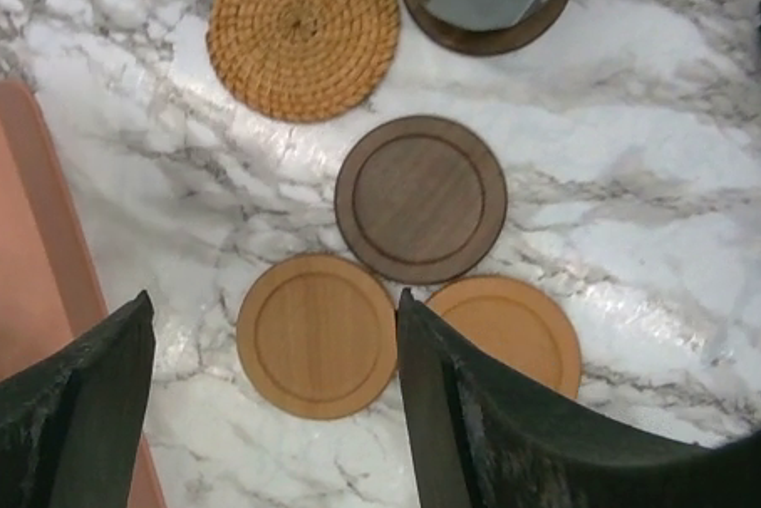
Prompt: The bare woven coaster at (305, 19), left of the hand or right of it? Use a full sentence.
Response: To bring the tool in line with the bare woven coaster at (305, 19), nudge it right.

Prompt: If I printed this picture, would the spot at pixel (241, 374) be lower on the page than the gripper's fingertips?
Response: Yes.

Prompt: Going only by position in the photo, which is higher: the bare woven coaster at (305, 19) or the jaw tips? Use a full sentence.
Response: The bare woven coaster at (305, 19) is higher in the photo.

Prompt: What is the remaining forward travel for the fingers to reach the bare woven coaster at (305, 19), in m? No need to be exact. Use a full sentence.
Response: Only counting the approach direction, the bare woven coaster at (305, 19) is forward of the fingertip plane by 0.24 m.

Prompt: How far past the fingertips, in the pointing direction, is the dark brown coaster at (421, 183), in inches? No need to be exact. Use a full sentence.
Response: The remaining forward travel before the fingers are even with the dark brown coaster at (421, 183) is 6 in.

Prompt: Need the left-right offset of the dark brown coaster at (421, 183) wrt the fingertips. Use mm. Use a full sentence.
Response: The lateral move that lines the hand up with the dark brown coaster at (421, 183) is 71 mm right.

